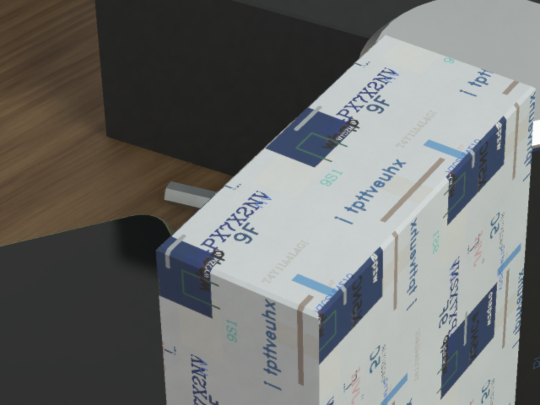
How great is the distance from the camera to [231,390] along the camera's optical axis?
1.508 feet

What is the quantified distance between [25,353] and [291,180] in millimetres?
207

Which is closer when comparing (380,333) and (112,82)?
(380,333)

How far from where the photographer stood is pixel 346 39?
667mm

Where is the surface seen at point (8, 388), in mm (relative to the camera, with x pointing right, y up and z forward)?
(-75, -54, 638)

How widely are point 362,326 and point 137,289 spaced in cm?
22.8

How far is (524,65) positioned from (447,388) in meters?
0.099

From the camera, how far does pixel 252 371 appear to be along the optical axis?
45.2 cm

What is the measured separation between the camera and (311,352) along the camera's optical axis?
43.8 centimetres

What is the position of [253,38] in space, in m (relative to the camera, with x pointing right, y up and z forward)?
(-0.005, 0.051, 0.685)

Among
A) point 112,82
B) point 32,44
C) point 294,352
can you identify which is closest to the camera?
point 294,352

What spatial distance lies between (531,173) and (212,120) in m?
0.187

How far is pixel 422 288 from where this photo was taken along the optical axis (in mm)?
471

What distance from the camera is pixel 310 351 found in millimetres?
438

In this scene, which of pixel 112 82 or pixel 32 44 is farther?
pixel 32 44

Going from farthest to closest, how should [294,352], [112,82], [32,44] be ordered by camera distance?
[32,44], [112,82], [294,352]

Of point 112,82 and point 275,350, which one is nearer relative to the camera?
point 275,350

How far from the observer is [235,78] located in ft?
2.291

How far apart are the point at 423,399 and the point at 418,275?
39 millimetres

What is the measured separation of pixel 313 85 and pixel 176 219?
6.5cm

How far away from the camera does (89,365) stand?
0.645m

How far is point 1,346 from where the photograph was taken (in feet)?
2.141

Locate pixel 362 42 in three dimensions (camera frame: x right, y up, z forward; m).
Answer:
(0.028, 0.048, 0.665)
